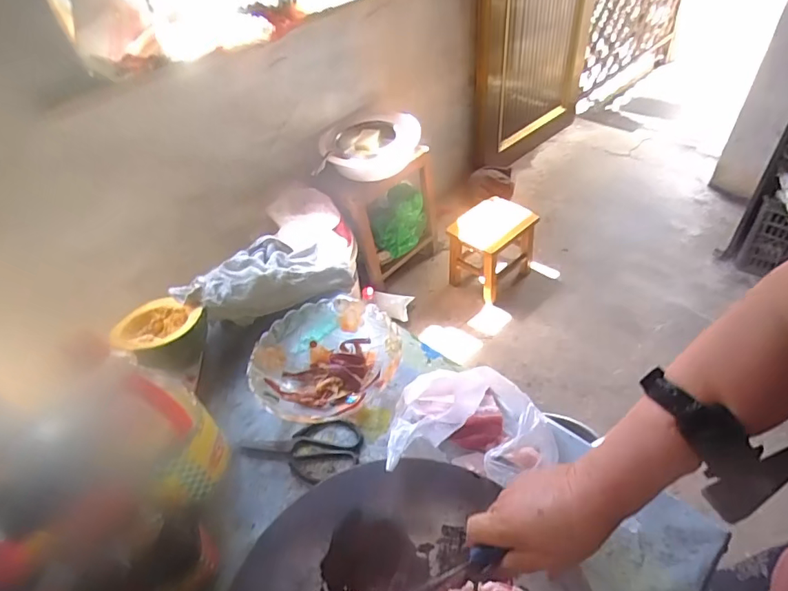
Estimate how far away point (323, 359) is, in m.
0.707
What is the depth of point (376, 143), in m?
1.577
